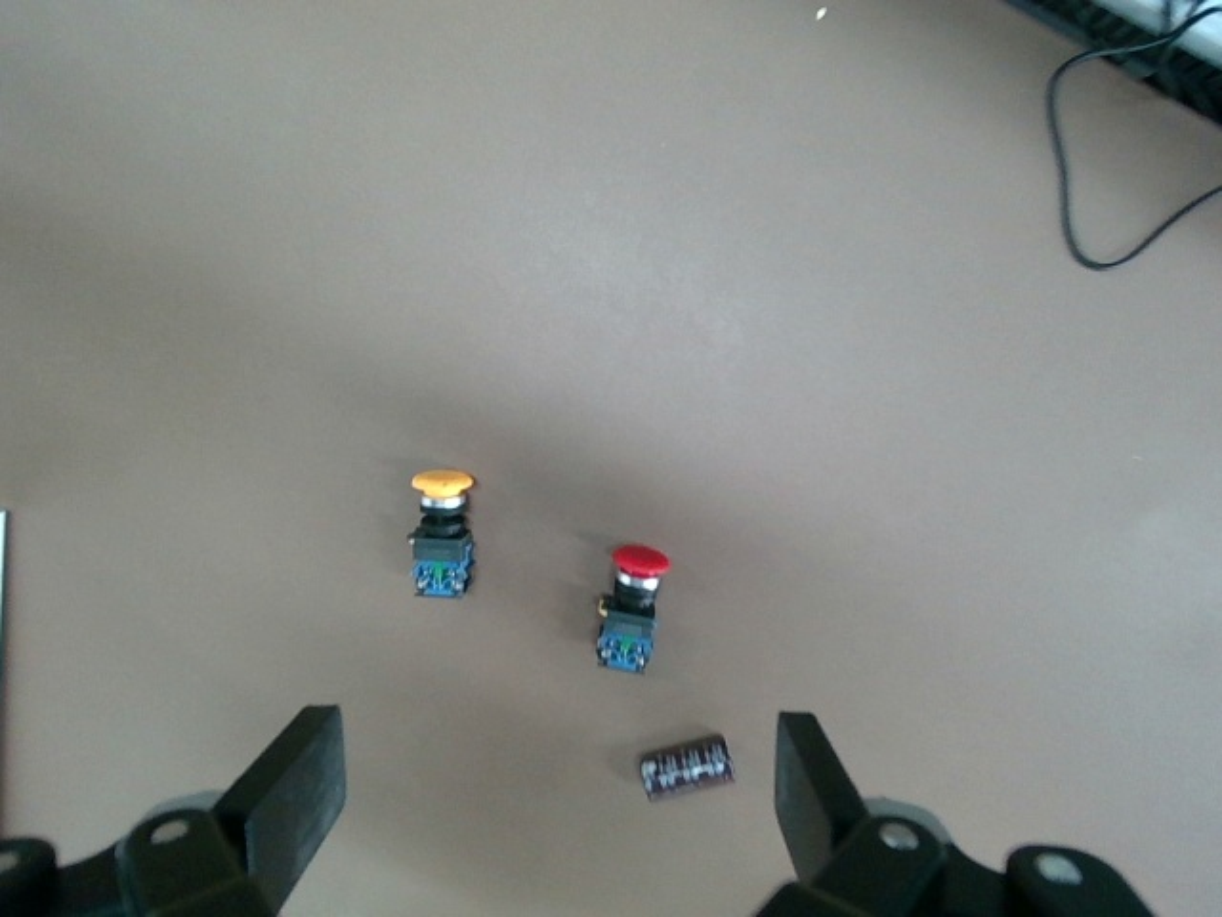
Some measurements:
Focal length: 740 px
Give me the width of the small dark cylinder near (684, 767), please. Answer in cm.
approx. 3.1 cm

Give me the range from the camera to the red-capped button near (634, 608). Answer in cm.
approx. 48.5 cm

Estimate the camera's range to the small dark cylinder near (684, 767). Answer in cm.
approx. 50.5 cm

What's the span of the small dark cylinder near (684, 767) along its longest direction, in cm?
approx. 6.3 cm

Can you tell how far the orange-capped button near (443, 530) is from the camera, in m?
approx. 0.478 m

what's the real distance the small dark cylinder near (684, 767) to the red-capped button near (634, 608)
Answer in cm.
approx. 12.0 cm

